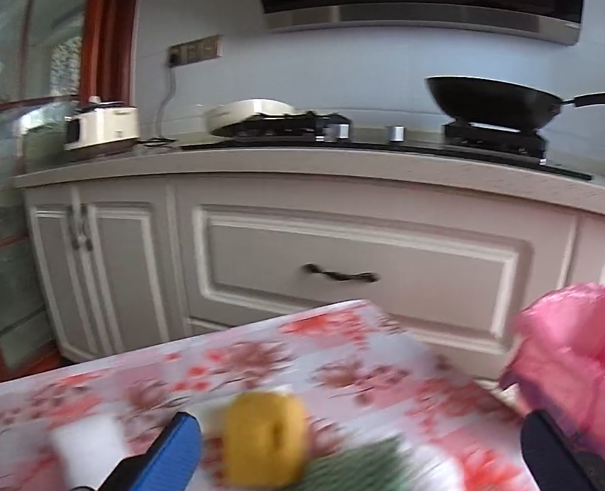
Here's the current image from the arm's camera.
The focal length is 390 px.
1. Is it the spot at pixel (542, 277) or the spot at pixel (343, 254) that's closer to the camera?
Between the spot at pixel (542, 277) and the spot at pixel (343, 254), the one more in the foreground is the spot at pixel (542, 277).
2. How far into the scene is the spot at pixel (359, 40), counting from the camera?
The spot at pixel (359, 40) has a depth from the camera of 42.2 inches.
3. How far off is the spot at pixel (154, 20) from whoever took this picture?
The distance from the camera to the spot at pixel (154, 20) is 54.2 inches.
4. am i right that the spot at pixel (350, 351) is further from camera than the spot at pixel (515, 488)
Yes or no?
yes
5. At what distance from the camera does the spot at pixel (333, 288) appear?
The photo places the spot at pixel (333, 288) at a depth of 27.0 inches.
